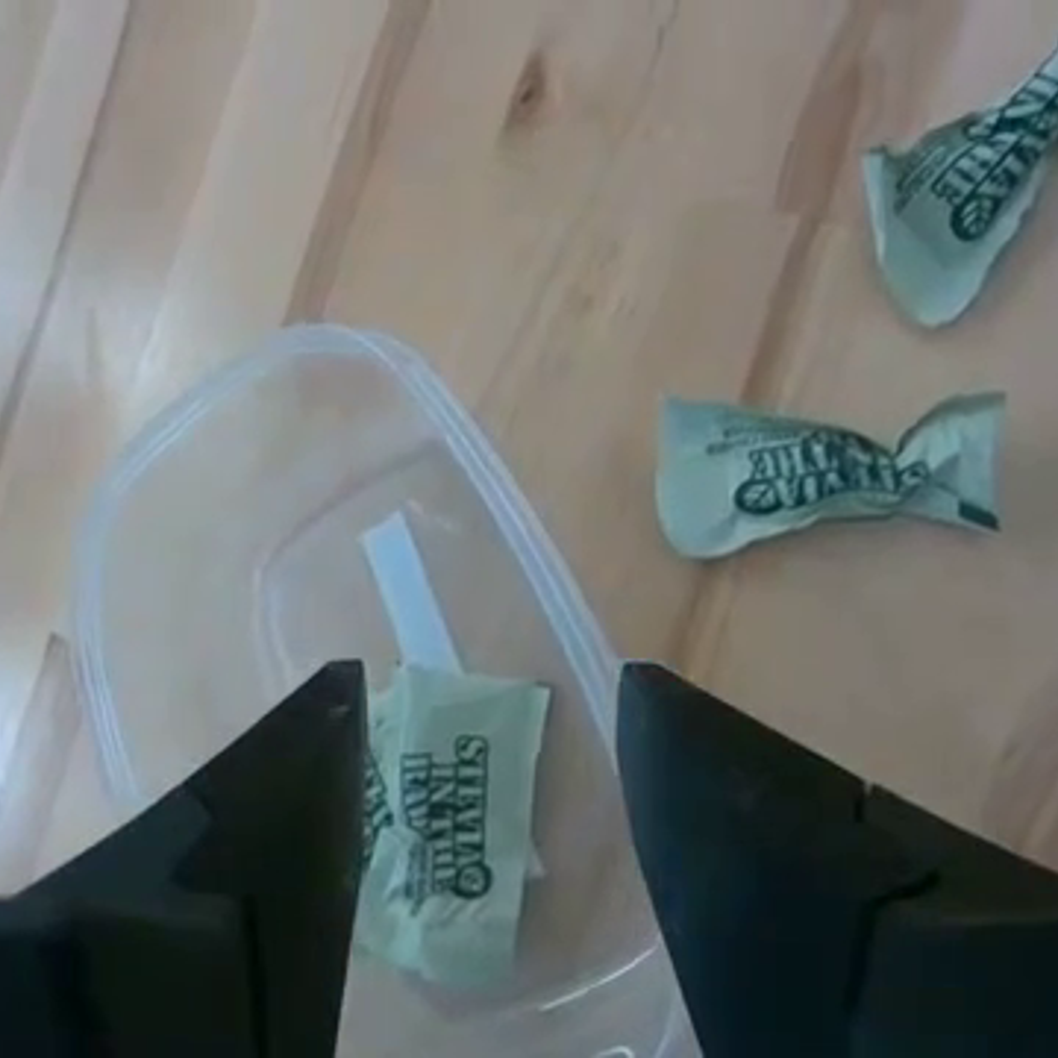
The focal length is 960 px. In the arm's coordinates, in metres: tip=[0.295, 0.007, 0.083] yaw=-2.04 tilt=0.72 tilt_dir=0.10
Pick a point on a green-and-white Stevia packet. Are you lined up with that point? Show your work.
Green-and-white Stevia packet: pixel (448, 865)
Spot straight below the gripper: (647, 728)
Offset right in the picture ≈ -0.038 m
Offset up in the picture ≈ -0.026 m
Picture right, in the arm's axes = (cos(yaw), sin(yaw)) = (cos(-2.04), sin(-2.04)) = (-0.452, -0.892)
Picture up, in the arm's axes = (-sin(yaw), cos(yaw)) = (0.892, -0.452)
Move = offset right × picture right + offset up × picture up = -0.038 × (-0.452, -0.892) + (-0.026) × (0.892, -0.452) = (-0.006, 0.046) m
Target = tip + move = (0.295, 0.007) + (-0.006, 0.046) = (0.289, 0.053) m
Distance to move = √((-0.006)² + 0.046²) = 0.046 m
Lined up (within 0.02 m)? 0.046 ≥ 0.02, so no
